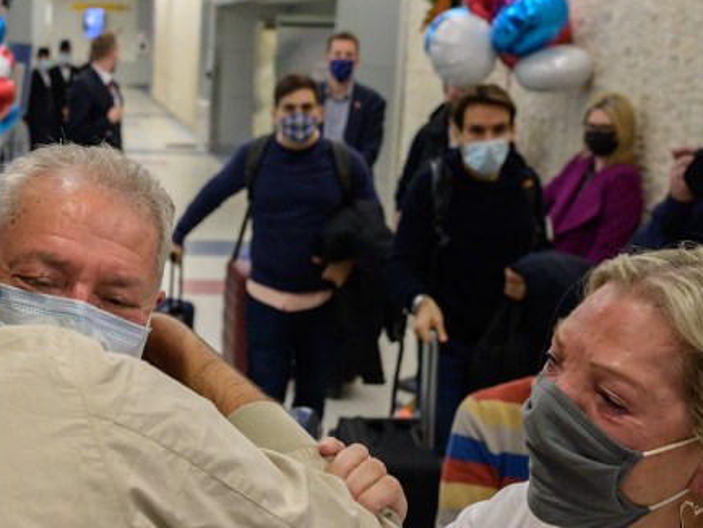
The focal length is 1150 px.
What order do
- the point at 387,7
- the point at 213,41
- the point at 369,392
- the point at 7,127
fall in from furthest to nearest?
the point at 213,41, the point at 387,7, the point at 7,127, the point at 369,392

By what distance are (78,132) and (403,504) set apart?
30.2 feet

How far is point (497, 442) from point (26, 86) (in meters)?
9.82

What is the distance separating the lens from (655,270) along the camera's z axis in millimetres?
1573

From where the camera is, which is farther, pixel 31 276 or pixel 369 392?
pixel 369 392

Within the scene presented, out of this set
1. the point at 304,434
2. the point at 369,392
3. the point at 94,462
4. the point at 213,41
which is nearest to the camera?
the point at 94,462

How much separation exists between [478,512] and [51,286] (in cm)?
72

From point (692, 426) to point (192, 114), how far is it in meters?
25.1

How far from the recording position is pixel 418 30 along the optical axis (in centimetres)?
931

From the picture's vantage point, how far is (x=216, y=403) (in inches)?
55.1

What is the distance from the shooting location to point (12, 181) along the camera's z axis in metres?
1.57

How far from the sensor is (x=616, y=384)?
153cm

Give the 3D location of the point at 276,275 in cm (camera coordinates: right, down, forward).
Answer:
(-30, 4, 456)

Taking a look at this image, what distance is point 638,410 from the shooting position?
1523 millimetres

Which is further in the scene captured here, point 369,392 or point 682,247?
point 369,392

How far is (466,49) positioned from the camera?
6.37m

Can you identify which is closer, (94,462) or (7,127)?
(94,462)

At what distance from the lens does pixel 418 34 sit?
30.4ft

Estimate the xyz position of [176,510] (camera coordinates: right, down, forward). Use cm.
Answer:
(-14, 19, 88)

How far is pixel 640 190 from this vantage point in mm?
5312

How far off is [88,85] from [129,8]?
34.5 metres

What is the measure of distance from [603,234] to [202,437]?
4498mm

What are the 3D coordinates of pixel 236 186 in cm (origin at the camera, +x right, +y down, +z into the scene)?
(-48, -32, 480)
